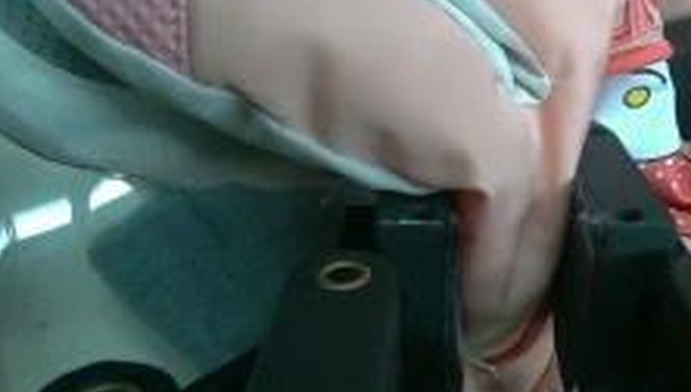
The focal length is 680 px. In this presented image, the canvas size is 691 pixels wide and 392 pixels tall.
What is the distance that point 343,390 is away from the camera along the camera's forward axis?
0.188 ft

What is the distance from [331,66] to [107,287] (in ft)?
0.49

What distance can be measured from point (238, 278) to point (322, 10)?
0.15 meters

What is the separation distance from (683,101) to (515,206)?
3.2 centimetres

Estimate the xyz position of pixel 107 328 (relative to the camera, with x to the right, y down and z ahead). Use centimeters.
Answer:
(-6.4, 3.5, 19.5)

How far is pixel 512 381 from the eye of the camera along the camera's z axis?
9.0 centimetres

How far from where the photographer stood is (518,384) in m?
0.09

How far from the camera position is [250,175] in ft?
0.28

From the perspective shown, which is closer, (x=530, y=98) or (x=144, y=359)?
(x=530, y=98)

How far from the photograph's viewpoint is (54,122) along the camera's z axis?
7.7cm

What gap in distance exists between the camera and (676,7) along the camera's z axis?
0.09m

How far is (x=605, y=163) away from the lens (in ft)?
0.27

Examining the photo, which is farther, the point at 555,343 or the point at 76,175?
the point at 76,175

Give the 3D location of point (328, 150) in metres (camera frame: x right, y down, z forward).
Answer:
(-0.002, -0.005, 0.075)

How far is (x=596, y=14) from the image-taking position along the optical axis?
0.07 meters

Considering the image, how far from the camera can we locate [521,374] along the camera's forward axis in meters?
0.09

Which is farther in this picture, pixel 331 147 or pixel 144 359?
pixel 144 359

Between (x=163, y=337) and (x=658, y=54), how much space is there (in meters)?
0.16

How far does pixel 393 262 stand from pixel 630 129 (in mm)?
41

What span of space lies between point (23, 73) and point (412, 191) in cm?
4.3

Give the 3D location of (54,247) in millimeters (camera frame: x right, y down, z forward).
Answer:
(-79, 14, 200)
